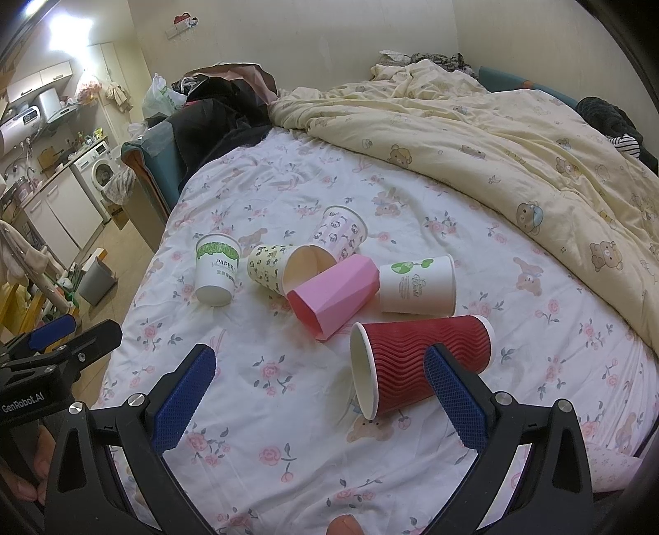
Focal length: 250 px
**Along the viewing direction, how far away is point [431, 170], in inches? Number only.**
16.7

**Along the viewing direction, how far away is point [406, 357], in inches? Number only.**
7.0

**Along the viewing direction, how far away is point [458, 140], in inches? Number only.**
16.2

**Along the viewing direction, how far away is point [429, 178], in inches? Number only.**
17.6

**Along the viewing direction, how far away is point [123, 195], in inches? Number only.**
26.2

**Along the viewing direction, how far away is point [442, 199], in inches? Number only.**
15.5

